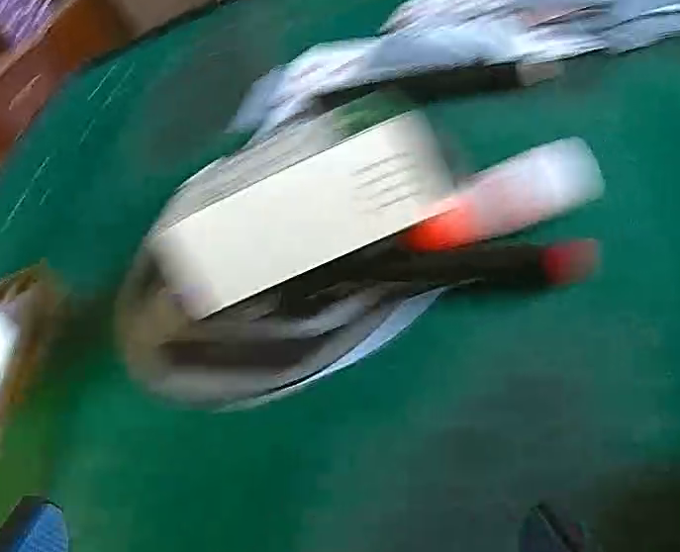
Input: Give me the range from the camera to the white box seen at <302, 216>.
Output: ~8.3 in
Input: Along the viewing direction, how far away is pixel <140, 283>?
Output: ~12.8 in
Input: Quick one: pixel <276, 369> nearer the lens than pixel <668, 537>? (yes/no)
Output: No
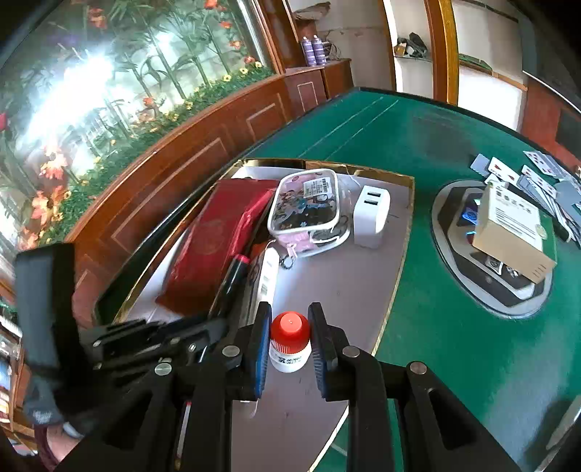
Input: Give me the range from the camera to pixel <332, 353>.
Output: ~3.0 in
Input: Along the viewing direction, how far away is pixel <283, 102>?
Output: ~44.2 in
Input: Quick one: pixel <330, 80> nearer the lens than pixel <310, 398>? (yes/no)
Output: No
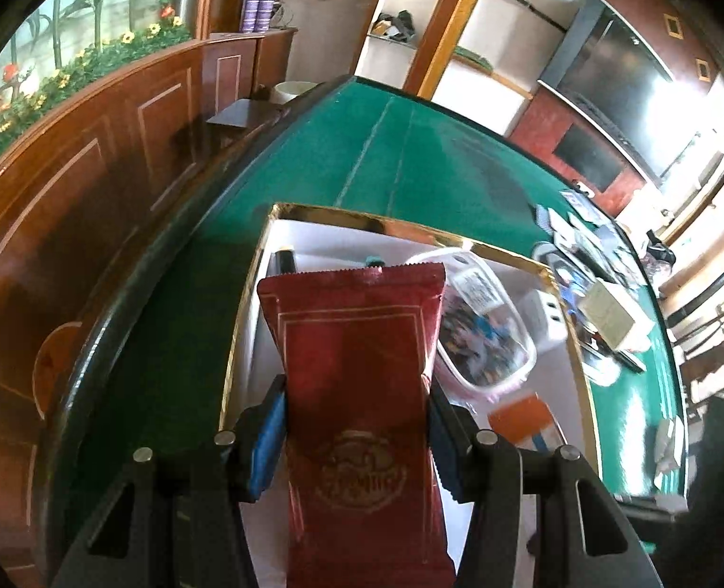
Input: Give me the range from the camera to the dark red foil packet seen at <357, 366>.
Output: ~4.2 in
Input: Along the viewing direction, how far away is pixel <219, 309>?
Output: ~6.5 in
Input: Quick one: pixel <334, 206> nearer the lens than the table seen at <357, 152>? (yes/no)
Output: Yes
